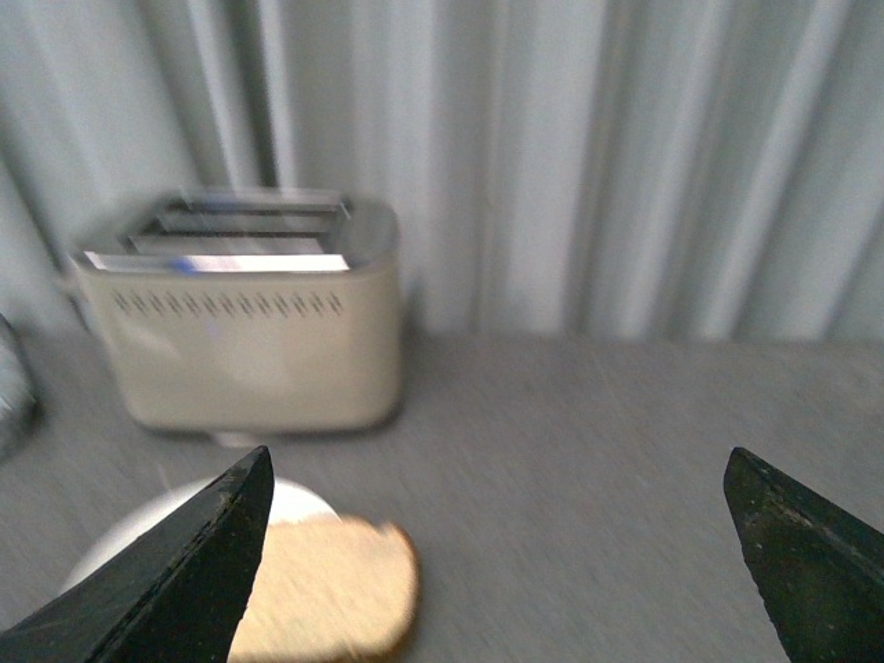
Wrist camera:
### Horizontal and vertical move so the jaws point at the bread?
Left 78 mm; down 245 mm

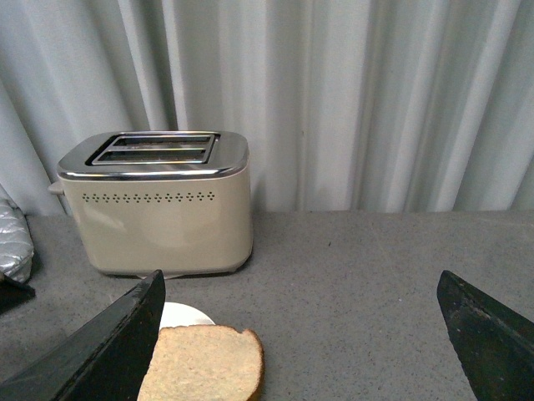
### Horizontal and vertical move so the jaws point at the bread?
Left 78 mm; down 258 mm

